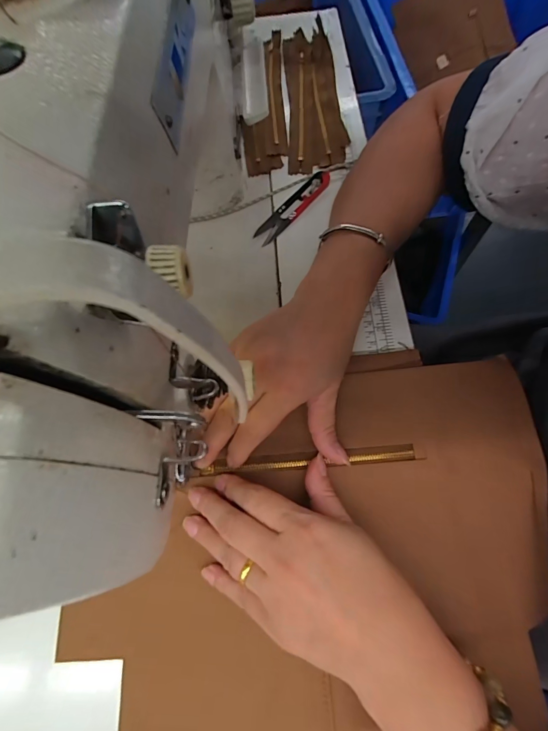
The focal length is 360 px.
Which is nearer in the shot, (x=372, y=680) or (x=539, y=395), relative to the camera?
(x=372, y=680)

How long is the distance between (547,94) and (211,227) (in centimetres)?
28.1

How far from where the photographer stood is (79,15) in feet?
0.396

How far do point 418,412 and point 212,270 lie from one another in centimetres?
22.7

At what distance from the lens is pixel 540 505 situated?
0.843 feet

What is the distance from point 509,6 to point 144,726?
114.7 cm

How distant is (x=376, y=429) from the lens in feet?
0.925

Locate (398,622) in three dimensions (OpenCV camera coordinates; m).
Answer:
(0.068, 0.140, 0.194)

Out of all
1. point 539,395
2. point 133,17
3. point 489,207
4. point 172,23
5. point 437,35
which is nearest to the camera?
point 133,17

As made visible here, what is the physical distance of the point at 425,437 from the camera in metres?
0.274

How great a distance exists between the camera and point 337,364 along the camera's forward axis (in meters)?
0.261

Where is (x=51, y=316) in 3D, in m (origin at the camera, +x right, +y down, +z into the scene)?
(-0.053, -0.012, 0.085)

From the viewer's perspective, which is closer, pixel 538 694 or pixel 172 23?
pixel 172 23

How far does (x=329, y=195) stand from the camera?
0.371 m

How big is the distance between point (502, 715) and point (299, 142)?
1.616 ft

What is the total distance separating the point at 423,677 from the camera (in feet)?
0.595

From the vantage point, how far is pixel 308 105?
42.2 centimetres

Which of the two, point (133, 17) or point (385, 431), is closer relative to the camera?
point (133, 17)

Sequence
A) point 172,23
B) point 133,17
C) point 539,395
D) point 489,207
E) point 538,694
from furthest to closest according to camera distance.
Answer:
point 539,395 → point 489,207 → point 538,694 → point 172,23 → point 133,17

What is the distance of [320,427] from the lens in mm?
267

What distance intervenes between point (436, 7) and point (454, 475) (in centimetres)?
79.4

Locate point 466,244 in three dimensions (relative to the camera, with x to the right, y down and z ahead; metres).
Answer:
(0.424, -0.267, 0.785)

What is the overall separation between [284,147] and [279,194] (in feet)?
0.228
